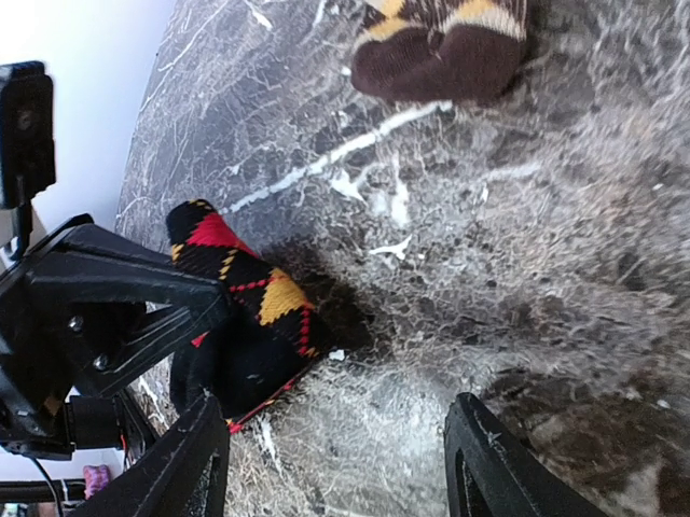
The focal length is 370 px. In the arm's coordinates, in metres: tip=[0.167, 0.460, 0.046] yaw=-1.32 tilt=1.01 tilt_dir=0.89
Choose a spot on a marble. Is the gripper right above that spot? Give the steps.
Marble: pixel (494, 250)
Going straight down, the gripper lands at: (336, 444)
Error right in the image ≈ 0.040 m
Error up in the image ≈ 0.053 m
Image right, in the arm's axes = (cos(yaw), sin(yaw)) = (cos(-1.32), sin(-1.32)) = (0.248, -0.969)
Image up, in the arm's axes = (-sin(yaw), cos(yaw)) = (0.969, 0.248)
Move = error right × image right + error up × image up = 0.040 × (0.248, -0.969) + 0.053 × (0.969, 0.248) = (0.061, -0.026) m
Goal = tip + move = (0.167, 0.460) + (0.061, -0.026) = (0.228, 0.434) m
Length of the move = √(0.061² + (-0.026)²) = 0.066 m
Lined up (within 0.02 m)? 0.066 ≥ 0.02, so no
